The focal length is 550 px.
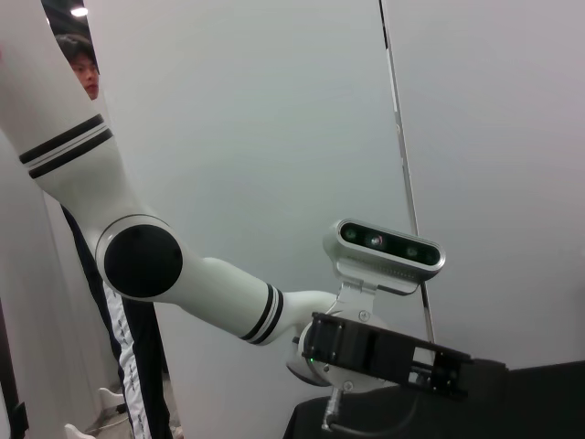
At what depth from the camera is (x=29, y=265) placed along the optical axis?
2.554 meters

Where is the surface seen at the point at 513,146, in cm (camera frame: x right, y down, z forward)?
(27.4, -9.5, 71.3)

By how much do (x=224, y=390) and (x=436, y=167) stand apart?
425 millimetres

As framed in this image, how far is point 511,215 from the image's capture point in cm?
72.2

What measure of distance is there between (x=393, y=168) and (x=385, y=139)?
40 millimetres

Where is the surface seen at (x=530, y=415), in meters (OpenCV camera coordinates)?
(0.264, 0.221, 0.637)

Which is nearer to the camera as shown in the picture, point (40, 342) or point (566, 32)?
point (566, 32)

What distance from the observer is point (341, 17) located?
2.333 feet

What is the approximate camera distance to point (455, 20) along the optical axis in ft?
2.300

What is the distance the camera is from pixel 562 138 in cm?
70.8

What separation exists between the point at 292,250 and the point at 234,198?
10.5 centimetres

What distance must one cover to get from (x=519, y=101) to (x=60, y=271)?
8.459 ft

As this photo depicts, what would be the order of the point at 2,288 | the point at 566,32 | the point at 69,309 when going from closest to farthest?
the point at 566,32 → the point at 2,288 → the point at 69,309

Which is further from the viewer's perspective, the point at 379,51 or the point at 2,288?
the point at 2,288

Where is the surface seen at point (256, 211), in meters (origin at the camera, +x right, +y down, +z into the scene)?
(-0.057, -0.013, 0.749)

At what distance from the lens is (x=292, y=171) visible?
0.738 m

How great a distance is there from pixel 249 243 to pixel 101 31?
34.3 cm

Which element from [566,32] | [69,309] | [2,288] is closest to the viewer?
[566,32]

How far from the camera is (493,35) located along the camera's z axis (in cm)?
70.0

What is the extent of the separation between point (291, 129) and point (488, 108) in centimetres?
25.3

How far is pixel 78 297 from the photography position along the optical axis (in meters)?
2.910

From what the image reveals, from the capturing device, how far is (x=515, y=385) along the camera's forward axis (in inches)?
27.91

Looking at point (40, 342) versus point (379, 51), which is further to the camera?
point (40, 342)
